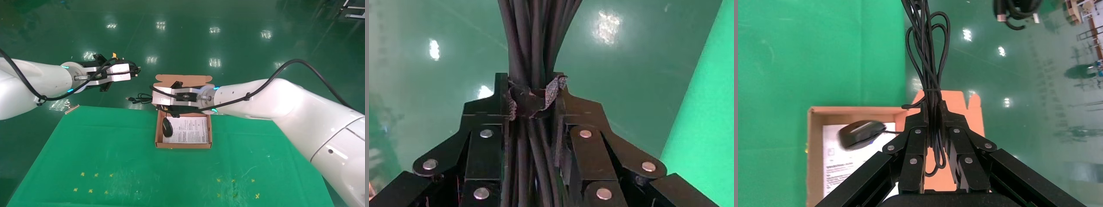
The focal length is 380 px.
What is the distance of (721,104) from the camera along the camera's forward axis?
43.9cm

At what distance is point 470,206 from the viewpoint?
0.090 m

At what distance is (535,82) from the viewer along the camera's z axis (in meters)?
0.146

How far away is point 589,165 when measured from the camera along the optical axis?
0.110 m

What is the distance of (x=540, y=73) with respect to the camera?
145 millimetres

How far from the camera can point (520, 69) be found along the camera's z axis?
0.145m

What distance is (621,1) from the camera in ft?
1.628

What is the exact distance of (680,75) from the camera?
46.5 cm

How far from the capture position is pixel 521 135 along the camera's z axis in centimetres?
14.9
